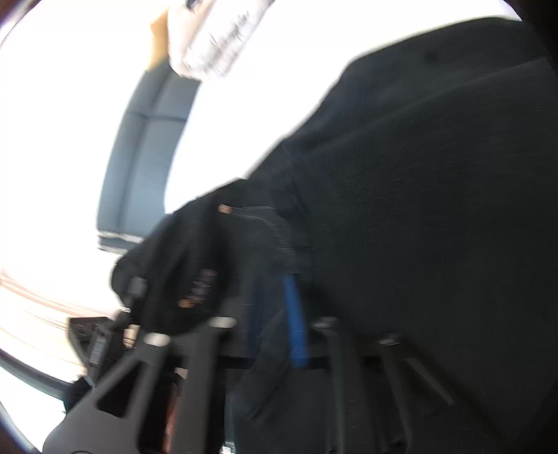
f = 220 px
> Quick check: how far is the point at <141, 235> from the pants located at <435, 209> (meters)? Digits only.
1.759
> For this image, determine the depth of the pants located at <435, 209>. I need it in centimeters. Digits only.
9.4
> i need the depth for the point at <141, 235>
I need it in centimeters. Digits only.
145.1
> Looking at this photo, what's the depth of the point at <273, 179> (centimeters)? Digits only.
21.2
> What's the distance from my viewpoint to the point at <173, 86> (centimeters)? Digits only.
134.8
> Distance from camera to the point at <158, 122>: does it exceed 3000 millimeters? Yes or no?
no
